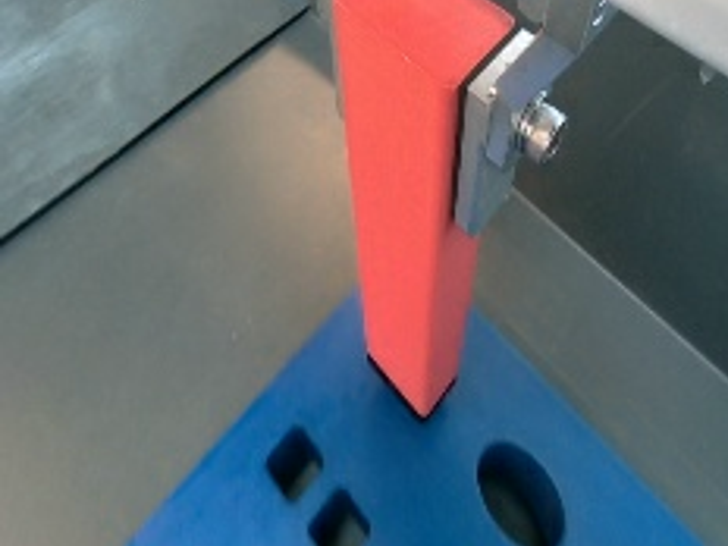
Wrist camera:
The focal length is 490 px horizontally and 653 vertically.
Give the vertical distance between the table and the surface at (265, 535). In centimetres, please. 5 centimetres
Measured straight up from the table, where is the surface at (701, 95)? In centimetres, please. 11 centimetres
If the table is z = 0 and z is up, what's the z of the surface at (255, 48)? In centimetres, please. 0 centimetres
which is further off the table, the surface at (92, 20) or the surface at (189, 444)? the surface at (92, 20)
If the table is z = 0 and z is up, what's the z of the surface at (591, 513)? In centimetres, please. 5 centimetres
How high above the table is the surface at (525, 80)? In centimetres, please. 22 centimetres
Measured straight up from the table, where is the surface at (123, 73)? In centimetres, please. 3 centimetres
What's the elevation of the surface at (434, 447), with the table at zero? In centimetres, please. 5 centimetres
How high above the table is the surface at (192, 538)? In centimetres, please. 5 centimetres
